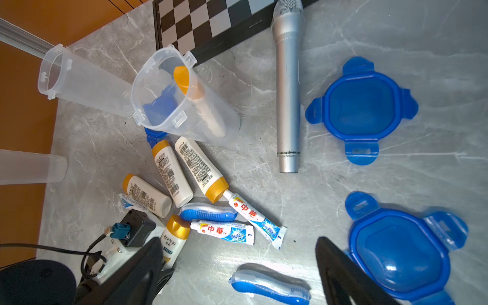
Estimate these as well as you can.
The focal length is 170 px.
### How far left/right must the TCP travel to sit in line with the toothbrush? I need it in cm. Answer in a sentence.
It's 4.9 cm to the left.

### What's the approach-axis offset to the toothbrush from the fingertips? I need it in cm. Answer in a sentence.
That'd be 13.8 cm.

